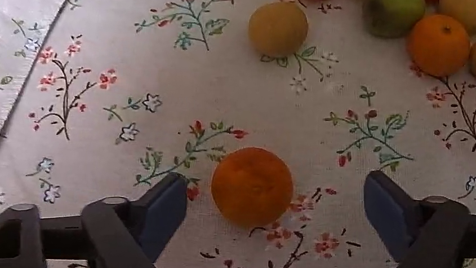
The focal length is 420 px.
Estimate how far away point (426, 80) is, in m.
0.209
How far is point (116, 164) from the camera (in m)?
0.180
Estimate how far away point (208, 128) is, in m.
0.191
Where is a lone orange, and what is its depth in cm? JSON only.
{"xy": [252, 186], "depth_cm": 15.2}
